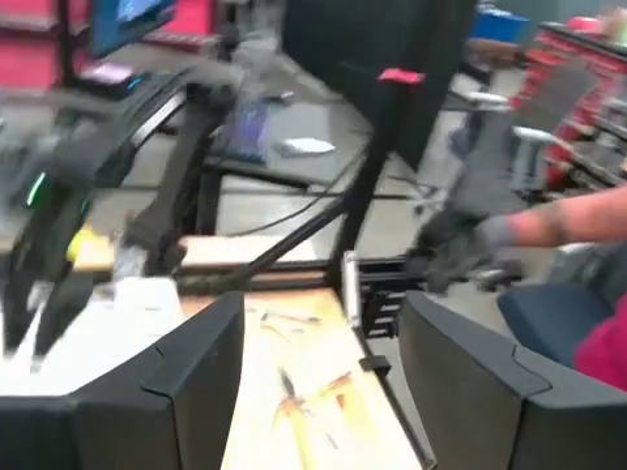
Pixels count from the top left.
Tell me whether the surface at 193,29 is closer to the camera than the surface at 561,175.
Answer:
yes
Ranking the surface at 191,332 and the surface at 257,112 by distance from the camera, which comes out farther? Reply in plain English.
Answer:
Looks like the surface at 257,112.
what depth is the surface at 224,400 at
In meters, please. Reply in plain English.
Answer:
0.081 meters, roughly.
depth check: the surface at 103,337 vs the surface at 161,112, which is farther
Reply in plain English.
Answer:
It would be the surface at 103,337.
